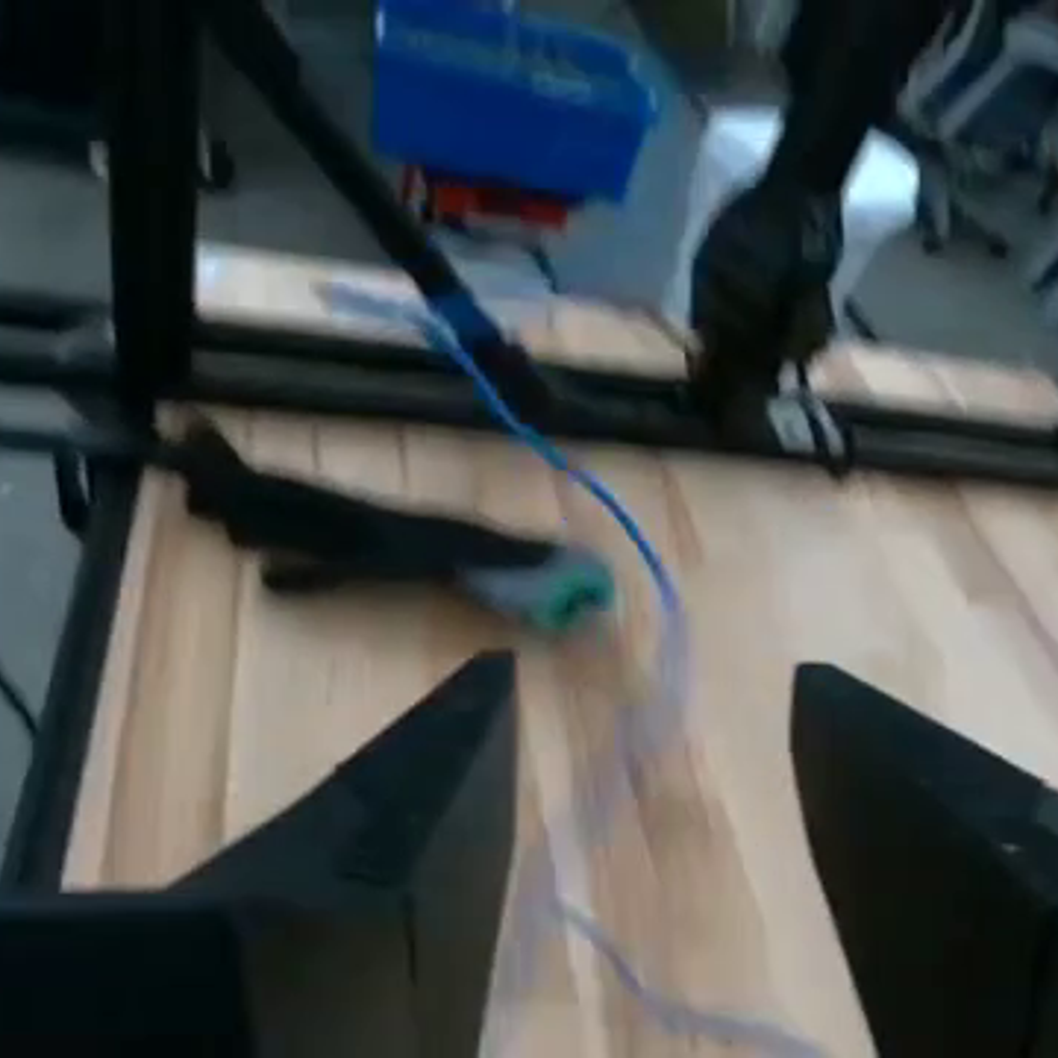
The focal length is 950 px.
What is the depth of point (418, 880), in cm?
6.1
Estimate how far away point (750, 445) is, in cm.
64.6
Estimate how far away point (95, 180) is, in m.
2.10
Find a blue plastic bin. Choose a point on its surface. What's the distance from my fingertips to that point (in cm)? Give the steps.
Where the fingertips would meet: pixel (663, 695), depth ≈ 10.9 cm
Blue plastic bin: pixel (512, 98), depth ≈ 179.1 cm
Forward = object depth - fingertip depth = 179.1 - 10.9 = 168.2 cm
Right of the fingertips ≈ -12.1 cm
Down from the fingertips ≈ -84.0 cm
Distance = √(forward² + right² + down²) = √(168.2² + (-12.1)² + (-84.0)²) = 188.4 cm
